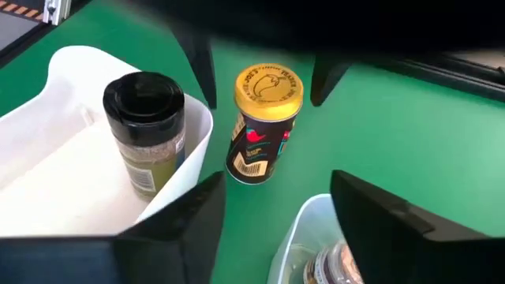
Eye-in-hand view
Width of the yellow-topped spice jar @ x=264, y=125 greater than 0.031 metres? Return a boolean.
true
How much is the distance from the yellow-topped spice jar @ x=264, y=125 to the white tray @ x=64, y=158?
0.185 metres
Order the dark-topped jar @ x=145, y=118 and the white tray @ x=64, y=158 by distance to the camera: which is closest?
the dark-topped jar
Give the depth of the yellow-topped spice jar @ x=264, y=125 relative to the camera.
0.179 metres
